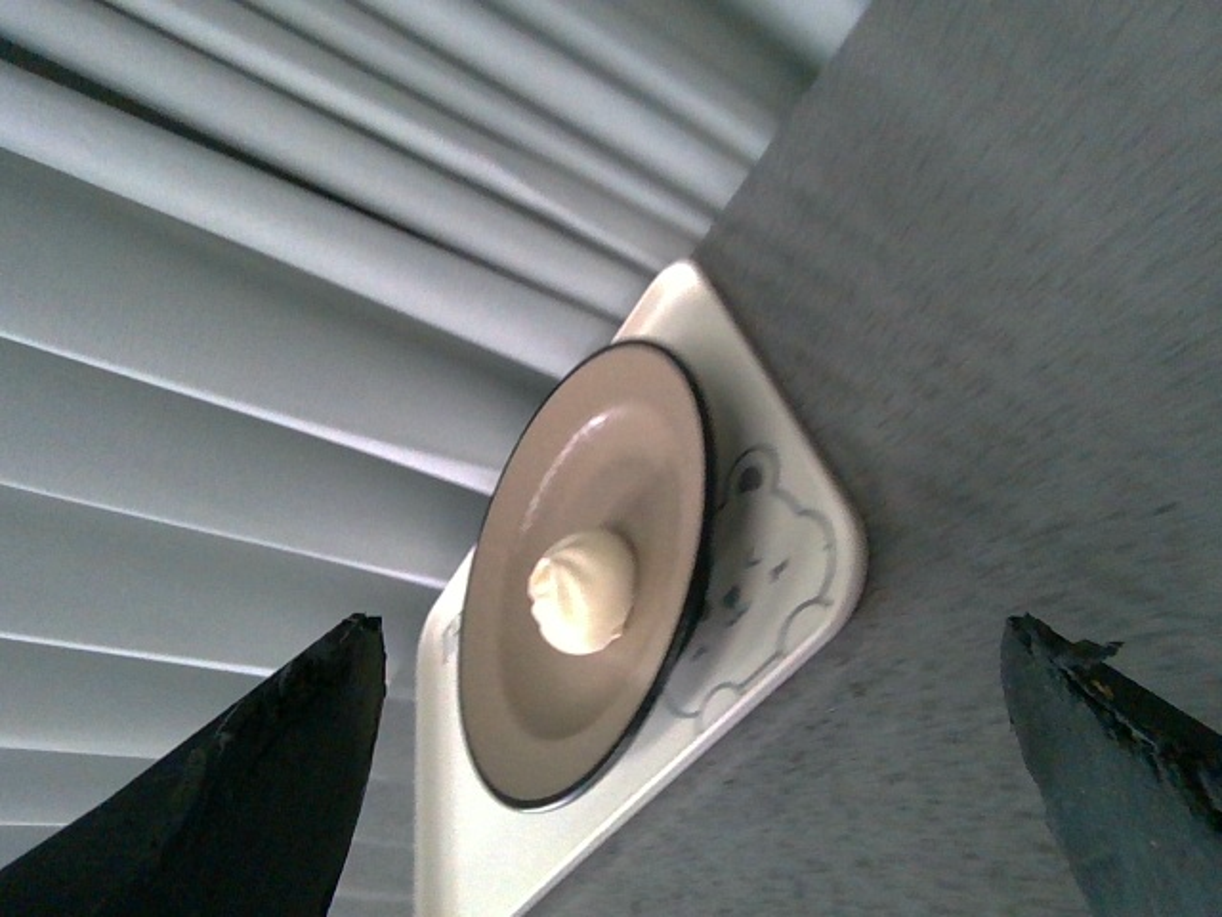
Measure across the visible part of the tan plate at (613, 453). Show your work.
True size ≈ 20.7 cm
Opposite edges: (540, 806), (637, 342)
Size in the image = √((637 - 540)² + (806 - 342)²) = 474 px
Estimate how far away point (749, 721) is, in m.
0.297
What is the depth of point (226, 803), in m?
0.066
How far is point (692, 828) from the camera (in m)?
0.306
